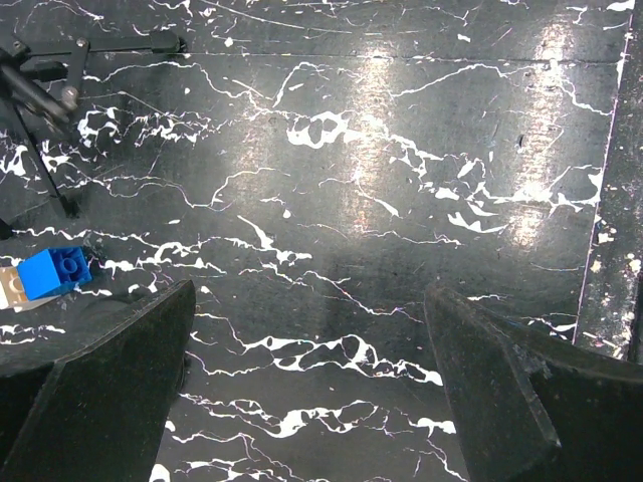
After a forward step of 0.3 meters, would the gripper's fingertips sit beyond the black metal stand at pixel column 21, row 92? yep
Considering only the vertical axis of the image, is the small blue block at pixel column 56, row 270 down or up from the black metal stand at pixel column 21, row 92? down
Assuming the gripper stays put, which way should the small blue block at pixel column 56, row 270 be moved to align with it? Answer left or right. right
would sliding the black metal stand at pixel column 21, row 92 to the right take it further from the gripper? nope
